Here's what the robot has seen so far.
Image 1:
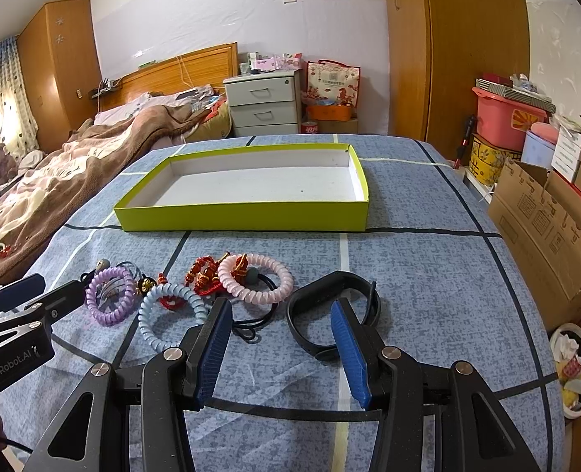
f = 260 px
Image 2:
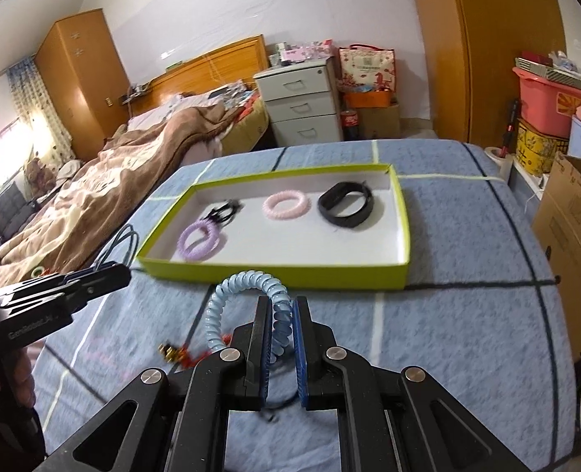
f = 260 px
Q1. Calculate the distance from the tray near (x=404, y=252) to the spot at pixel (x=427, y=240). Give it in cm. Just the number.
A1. 5.6

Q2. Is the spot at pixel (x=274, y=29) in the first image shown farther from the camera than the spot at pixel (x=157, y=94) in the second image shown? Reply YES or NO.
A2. NO

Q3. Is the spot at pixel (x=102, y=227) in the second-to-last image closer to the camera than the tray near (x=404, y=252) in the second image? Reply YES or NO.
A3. NO

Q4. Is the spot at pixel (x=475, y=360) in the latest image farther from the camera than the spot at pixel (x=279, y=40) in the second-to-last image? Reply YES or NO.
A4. NO

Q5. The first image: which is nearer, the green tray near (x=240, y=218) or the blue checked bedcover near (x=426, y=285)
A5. blue checked bedcover

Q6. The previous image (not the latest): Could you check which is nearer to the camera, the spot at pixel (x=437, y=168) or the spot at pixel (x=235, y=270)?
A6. spot at pixel (x=235, y=270)

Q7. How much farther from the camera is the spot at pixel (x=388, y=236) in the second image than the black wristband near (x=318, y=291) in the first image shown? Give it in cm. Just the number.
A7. 6.7

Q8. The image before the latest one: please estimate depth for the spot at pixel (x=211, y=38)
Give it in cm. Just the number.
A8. 140.3

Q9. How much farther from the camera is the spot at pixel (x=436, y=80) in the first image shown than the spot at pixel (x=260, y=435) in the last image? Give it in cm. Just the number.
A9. 63.7

